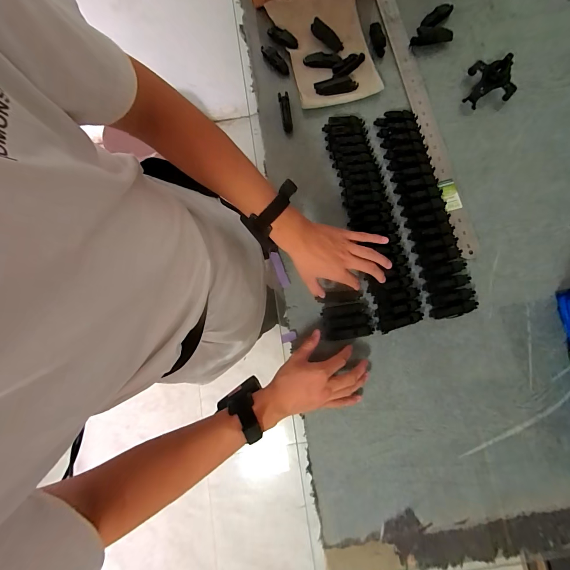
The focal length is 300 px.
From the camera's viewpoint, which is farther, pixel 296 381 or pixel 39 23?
pixel 296 381

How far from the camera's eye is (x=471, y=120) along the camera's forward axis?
547mm

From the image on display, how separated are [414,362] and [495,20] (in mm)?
747

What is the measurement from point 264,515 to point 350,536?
1.11 m

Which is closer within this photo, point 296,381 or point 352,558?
point 296,381

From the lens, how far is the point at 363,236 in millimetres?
453

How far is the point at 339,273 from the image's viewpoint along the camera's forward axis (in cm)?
44.7

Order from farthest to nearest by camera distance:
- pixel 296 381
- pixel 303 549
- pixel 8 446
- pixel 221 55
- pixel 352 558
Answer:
pixel 303 549
pixel 221 55
pixel 352 558
pixel 296 381
pixel 8 446

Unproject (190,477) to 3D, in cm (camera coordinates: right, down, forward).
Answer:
(-11.2, 23.7, 40.4)

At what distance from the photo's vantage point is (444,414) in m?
0.50

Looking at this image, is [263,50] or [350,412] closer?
[350,412]

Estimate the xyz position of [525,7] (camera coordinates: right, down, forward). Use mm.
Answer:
(532, -611, 562)

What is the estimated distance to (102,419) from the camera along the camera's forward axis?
1.51m

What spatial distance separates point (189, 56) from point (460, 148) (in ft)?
3.78

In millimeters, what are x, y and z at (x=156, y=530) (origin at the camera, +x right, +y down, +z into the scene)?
(-536, 1055, 1443)

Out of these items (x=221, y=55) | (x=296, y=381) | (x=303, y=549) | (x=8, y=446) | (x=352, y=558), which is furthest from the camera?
(x=303, y=549)

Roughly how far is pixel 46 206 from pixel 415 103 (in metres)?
0.64

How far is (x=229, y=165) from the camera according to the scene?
0.38 meters

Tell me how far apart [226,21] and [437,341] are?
1302 mm

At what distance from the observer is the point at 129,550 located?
4.793ft

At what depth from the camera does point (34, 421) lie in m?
0.22

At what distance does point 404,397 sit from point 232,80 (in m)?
1.35

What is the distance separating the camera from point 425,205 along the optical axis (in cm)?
51.1
